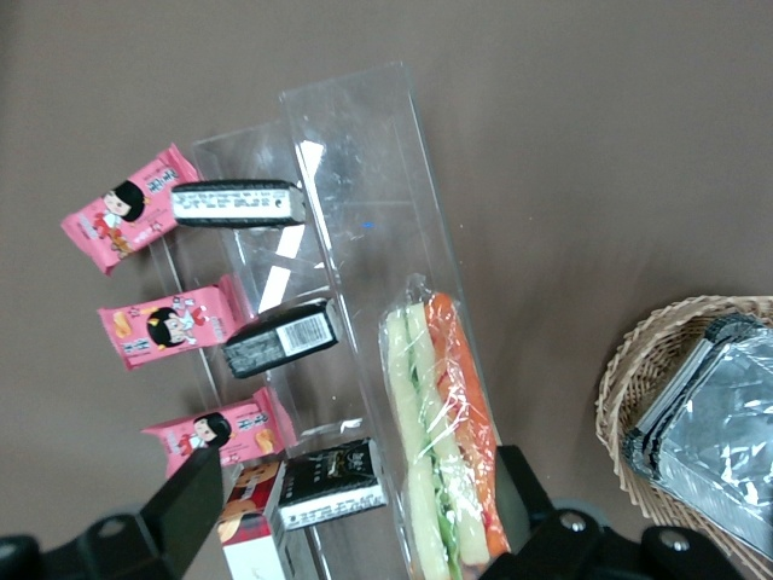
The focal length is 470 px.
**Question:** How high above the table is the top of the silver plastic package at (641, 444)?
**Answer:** 0.081 m

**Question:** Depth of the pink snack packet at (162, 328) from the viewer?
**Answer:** 0.377 m

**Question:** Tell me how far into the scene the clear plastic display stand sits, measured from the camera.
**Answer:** 0.278 m

